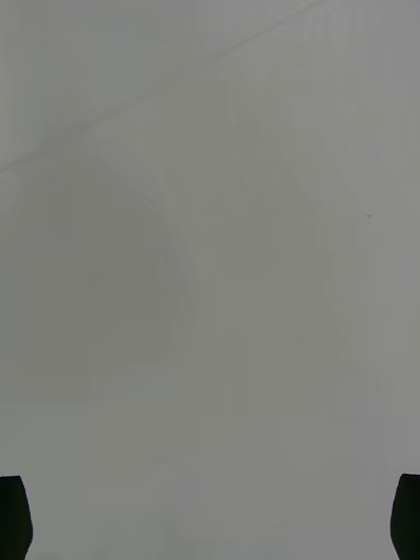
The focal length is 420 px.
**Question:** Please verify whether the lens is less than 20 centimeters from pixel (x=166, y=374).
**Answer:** no

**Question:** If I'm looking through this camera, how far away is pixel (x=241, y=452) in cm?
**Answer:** 28.0 centimeters

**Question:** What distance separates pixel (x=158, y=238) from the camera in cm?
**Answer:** 31.2 centimeters

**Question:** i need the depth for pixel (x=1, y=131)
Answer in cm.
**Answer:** 36.1 centimeters

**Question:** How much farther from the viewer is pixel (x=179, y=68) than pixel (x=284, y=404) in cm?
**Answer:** 4.7 centimeters

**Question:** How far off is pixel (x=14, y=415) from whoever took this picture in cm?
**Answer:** 32.7 centimeters

